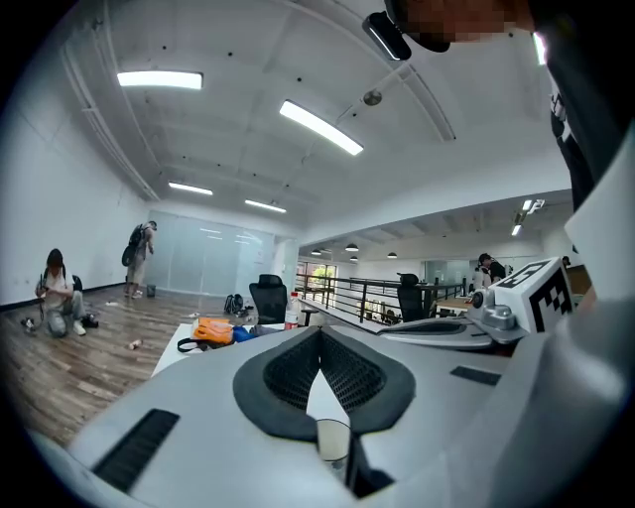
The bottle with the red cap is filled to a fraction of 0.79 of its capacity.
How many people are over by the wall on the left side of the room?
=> Two
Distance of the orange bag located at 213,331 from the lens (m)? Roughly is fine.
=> Approximately 0.5 meters.
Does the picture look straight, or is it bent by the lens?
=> Bent, with strong fisheye distortion
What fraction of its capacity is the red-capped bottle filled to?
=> The red-capped bottle is filled to 0.79 of its capacity.
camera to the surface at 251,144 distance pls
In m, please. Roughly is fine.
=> Approximately 2.9 meters.
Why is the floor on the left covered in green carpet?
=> It isn't; it's brownish wood-look flooring.
